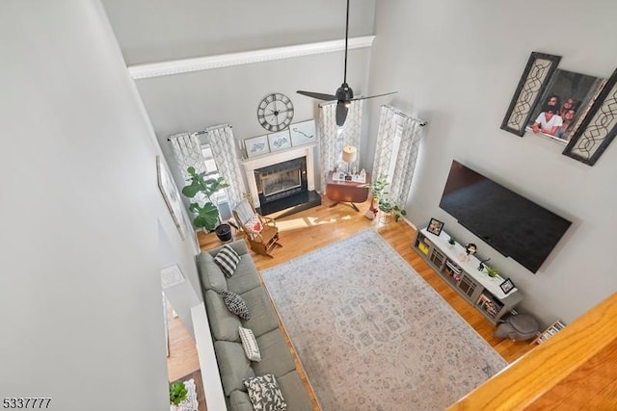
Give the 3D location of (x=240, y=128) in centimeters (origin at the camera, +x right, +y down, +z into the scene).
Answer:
(-129, -146, 535)

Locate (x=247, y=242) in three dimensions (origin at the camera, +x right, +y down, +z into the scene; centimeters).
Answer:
(-126, 75, 580)

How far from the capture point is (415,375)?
3775mm

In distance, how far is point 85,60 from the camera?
2.03 m

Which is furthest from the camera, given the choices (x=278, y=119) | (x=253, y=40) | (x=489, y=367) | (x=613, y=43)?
(x=278, y=119)

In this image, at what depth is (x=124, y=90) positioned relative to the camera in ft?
10.6

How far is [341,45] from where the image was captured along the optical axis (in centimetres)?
529

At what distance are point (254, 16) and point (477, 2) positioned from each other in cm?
318

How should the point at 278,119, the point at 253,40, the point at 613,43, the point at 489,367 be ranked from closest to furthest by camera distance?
the point at 613,43 < the point at 489,367 < the point at 253,40 < the point at 278,119

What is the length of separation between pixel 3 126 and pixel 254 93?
4.62 metres

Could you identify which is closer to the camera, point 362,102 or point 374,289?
point 374,289

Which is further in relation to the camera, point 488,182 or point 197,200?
point 197,200

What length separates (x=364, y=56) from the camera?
18.6 feet

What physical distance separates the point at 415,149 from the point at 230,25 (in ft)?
12.1

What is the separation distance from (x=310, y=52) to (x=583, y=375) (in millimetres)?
5604

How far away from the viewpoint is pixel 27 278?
81 cm

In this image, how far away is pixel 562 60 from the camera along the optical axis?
9.68ft

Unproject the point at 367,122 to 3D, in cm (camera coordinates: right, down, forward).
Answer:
(136, -190, 647)

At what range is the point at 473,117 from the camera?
158 inches

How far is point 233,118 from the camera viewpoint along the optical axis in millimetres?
5207

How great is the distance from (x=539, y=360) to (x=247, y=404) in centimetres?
323

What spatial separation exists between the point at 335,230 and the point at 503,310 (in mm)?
3094

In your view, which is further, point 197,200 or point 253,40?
point 197,200
